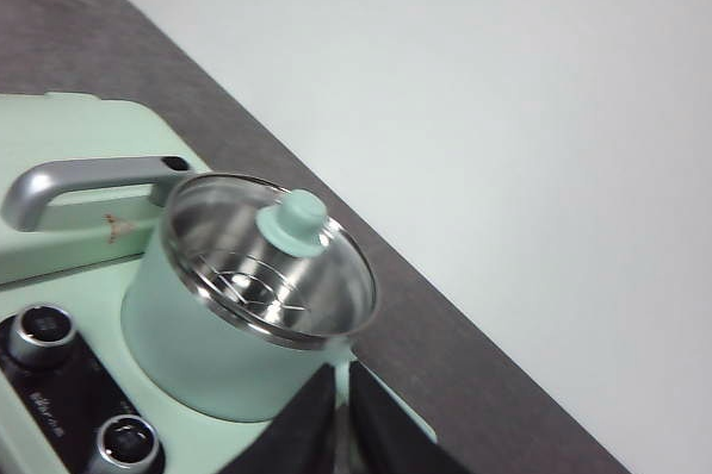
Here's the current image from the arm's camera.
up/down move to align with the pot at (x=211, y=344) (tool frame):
down: 96 mm
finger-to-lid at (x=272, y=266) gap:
305 mm
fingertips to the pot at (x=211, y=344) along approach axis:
175 mm
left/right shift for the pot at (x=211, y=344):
left: 77 mm
